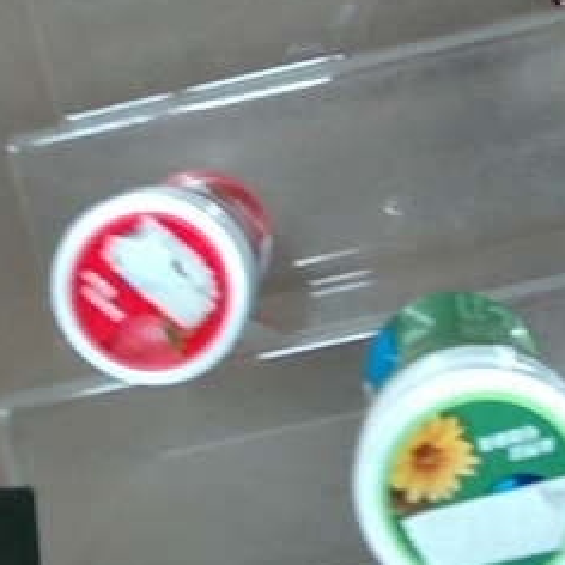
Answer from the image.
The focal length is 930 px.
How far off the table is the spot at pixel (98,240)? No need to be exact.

169 mm

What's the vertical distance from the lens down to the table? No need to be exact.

420 mm

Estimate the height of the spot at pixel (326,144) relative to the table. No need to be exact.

0 mm

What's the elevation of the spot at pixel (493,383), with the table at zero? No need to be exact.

230 mm

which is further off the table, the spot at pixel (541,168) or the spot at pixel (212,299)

the spot at pixel (212,299)

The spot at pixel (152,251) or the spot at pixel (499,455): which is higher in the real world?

the spot at pixel (499,455)

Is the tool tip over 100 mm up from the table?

yes

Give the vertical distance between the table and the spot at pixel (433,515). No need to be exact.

232 mm

